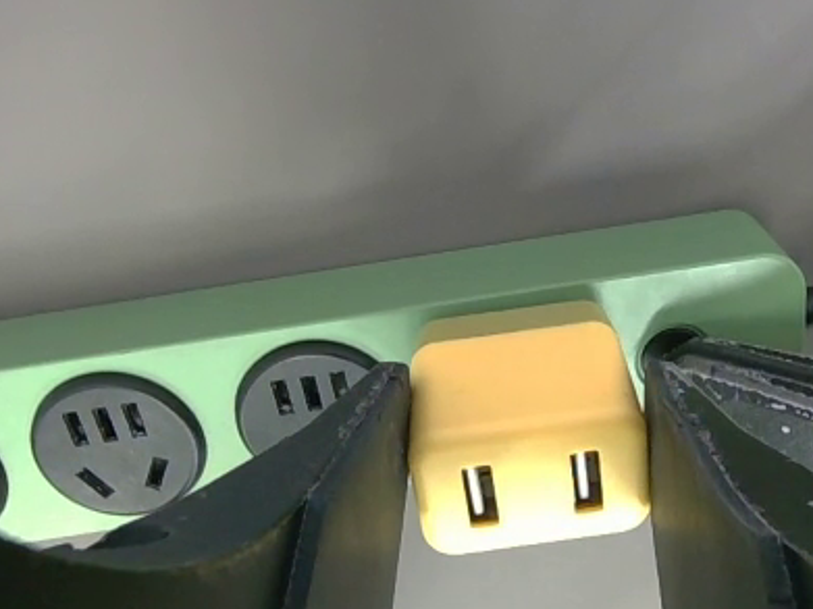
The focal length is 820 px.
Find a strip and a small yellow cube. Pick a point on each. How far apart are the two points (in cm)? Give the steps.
Strip: at (156, 352), depth: about 17.4 cm
Small yellow cube: at (529, 456), depth: about 13.5 cm
Gap across the image: about 8.1 cm
Depth gap = 17.4 - 13.5 = 3.9 cm
Total distance = sqrt(gap across the image^2 + depth gap^2) = sqrt(8.1^2 + 3.9^2) = 9.0 cm
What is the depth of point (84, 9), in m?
0.17
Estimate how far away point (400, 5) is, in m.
0.18
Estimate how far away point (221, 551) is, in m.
0.07
